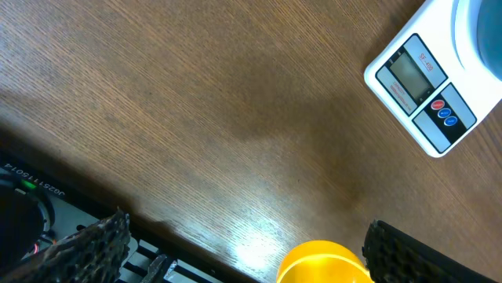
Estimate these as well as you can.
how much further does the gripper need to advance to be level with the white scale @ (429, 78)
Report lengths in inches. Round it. 8
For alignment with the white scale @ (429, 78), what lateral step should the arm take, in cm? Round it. right: 19
